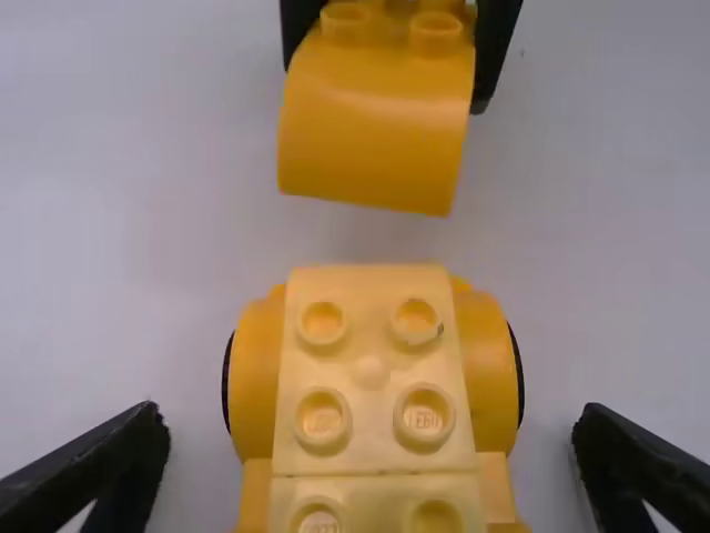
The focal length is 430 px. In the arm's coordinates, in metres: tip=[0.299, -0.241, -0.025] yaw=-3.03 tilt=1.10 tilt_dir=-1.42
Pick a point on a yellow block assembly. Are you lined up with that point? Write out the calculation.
Yellow block assembly: at (371, 393)
Going straight down, the gripper lands at: (366, 428)
Error right in the picture ≈ 0.003 m
Error up in the picture ≈ -0.002 m
Picture right, in the arm's axes = (cos(yaw), sin(yaw)) = (cos(-3.03), sin(-3.03)) = (-0.994, -0.111)
Picture up, in the arm's axes = (-sin(yaw), cos(yaw)) = (0.111, -0.994)
Move = error right × picture right + error up × picture up = 0.003 × (-0.994, -0.111) + (-0.002) × (0.111, -0.994) = (-0.003, 0.002) m
Goal = tip + move = (0.299, -0.241) + (-0.003, 0.002) = (0.296, -0.239) m
Distance to move = √((-0.003)² + 0.002²) = 0.004 m
Lined up (within 0.02 m)? 0.004 < 0.02, so yes
